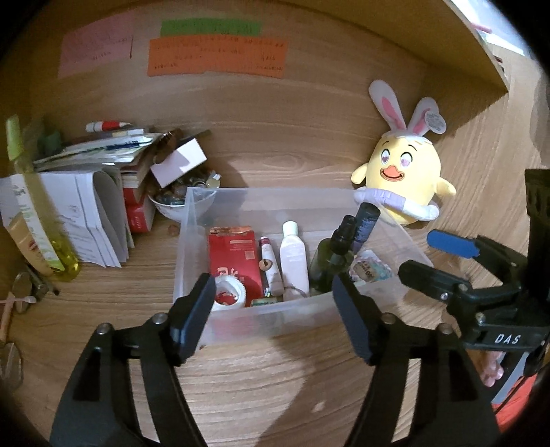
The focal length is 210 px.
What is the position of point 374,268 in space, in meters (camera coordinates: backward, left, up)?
(-0.255, -0.133, -0.061)

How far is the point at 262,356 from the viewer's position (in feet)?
0.562

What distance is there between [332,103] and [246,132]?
16.1 centimetres

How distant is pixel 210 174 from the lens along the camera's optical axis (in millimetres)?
299

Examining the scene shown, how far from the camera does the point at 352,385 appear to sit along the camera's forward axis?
0.150 meters

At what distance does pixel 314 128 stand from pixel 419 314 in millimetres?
343

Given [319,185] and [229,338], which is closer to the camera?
[229,338]

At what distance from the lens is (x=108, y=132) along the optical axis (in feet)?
0.704

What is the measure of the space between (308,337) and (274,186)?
27.9 cm

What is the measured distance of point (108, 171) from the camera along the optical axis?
0.161 metres

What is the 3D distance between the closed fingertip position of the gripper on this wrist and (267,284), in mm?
105

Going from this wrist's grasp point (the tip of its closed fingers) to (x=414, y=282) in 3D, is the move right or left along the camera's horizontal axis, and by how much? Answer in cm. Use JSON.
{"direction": "right", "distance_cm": 9.4}

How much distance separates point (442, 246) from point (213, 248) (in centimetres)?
24.6

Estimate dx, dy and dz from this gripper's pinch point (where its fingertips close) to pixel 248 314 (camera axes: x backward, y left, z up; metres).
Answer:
(0.000, 0.017, -0.026)

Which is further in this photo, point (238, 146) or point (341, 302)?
point (238, 146)

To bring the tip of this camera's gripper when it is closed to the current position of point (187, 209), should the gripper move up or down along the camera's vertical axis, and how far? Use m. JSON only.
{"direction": "up", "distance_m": 0.048}

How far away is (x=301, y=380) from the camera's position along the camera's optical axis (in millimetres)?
154

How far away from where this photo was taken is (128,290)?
0.638 feet

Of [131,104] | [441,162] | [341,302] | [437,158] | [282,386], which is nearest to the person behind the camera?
[341,302]

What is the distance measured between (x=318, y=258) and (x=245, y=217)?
11.1cm

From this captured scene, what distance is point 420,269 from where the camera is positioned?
0.113 meters

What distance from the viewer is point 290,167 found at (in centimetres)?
38.5

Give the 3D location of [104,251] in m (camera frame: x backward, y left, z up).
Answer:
(-0.190, 0.203, -0.035)

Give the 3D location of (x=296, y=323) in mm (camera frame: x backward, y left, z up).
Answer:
(-174, -20, -91)

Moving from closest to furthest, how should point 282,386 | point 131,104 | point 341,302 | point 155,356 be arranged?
point 155,356
point 341,302
point 282,386
point 131,104

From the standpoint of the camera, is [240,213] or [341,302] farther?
[240,213]

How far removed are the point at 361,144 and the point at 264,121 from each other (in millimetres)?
209
